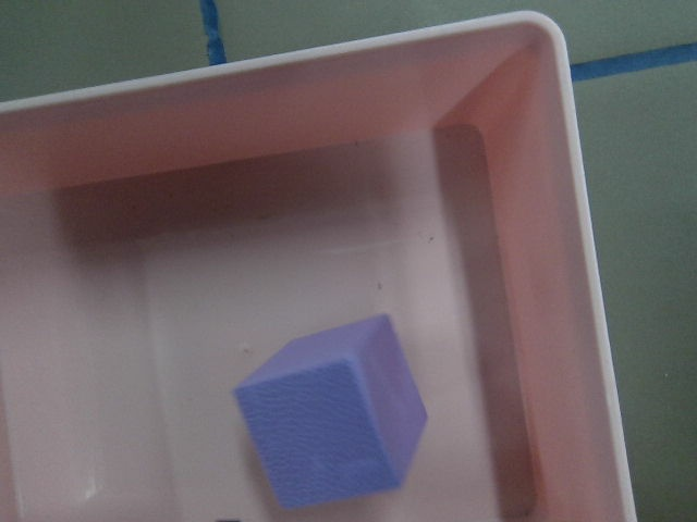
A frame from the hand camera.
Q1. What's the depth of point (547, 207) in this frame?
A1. Approximately 21.1 cm.

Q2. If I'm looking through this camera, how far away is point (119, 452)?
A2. Looks like 29.7 cm.

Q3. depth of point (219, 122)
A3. It's 23.9 cm away.

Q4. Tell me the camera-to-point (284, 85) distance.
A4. 21.0 cm.

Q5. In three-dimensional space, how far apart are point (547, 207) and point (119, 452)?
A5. Around 27.2 cm.

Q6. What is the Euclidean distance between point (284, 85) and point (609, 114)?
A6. 18.9 cm or so.

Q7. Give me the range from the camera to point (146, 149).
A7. 26.3 cm from the camera.

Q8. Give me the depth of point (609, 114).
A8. Its depth is about 28.4 cm.

